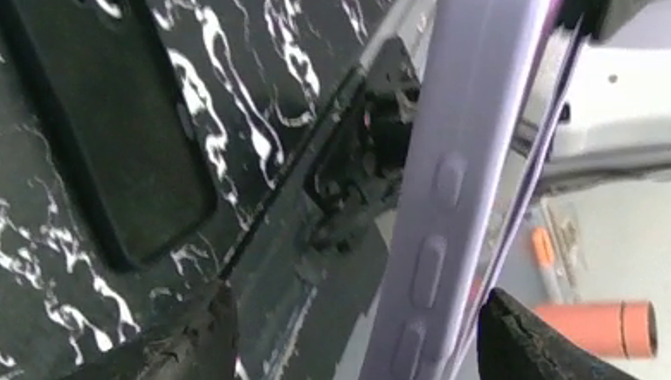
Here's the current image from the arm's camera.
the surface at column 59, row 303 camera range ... 0.322 m
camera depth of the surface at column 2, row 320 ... 0.299 m
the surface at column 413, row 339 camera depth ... 0.106 m
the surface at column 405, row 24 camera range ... 0.657 m
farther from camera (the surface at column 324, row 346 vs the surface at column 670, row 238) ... The surface at column 670, row 238
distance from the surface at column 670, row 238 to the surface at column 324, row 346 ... 2.663 m
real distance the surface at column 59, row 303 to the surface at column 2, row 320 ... 0.027 m
